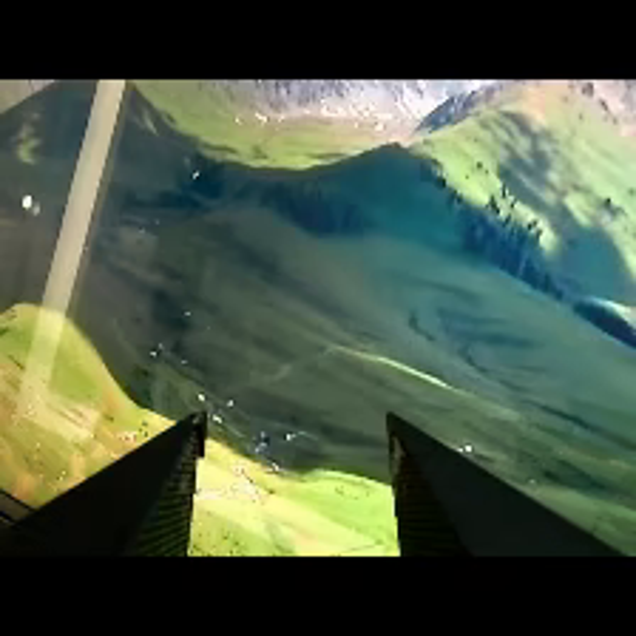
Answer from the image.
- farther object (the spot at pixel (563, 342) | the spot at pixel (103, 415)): The spot at pixel (103, 415).
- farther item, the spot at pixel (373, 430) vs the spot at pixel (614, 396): The spot at pixel (373, 430).
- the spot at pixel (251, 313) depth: 42 centimeters.
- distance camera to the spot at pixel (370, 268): 38 centimeters.
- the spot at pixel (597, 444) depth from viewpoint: 32 centimeters.
